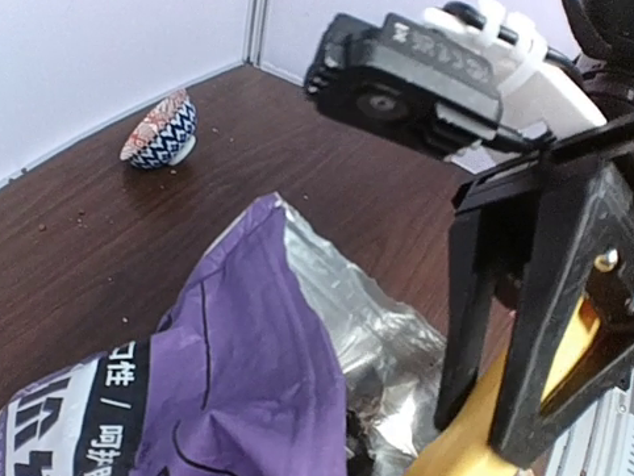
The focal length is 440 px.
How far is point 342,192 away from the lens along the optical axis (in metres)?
0.573

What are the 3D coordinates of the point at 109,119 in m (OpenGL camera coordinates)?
(-0.320, 0.190, -0.625)

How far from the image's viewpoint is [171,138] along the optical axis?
0.489 meters

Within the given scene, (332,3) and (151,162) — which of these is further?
(332,3)

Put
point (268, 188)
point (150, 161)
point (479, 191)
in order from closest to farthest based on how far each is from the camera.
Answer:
1. point (479, 191)
2. point (150, 161)
3. point (268, 188)

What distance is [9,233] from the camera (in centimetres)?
43.1

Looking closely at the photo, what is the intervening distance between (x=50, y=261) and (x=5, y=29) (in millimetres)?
294

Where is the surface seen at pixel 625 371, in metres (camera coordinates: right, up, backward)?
(0.098, -0.040, -0.113)

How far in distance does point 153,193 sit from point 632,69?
19.42 inches

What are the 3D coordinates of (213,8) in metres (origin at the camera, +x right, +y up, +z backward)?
(-0.179, 0.405, -0.697)

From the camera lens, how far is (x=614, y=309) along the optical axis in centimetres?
11.6

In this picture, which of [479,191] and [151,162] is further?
[151,162]

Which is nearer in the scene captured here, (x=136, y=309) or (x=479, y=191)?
(x=479, y=191)

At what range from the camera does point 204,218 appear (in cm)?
49.6

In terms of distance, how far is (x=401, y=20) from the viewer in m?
0.106

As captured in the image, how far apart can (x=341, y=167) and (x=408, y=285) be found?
0.210 meters

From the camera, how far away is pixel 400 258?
0.506m

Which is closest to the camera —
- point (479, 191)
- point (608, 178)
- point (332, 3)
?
point (608, 178)

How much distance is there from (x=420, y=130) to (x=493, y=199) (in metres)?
0.042

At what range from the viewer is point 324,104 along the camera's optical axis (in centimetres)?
12.4

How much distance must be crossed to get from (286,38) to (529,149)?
0.762 meters

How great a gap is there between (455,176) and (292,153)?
249 mm

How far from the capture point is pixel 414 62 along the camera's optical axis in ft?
0.346
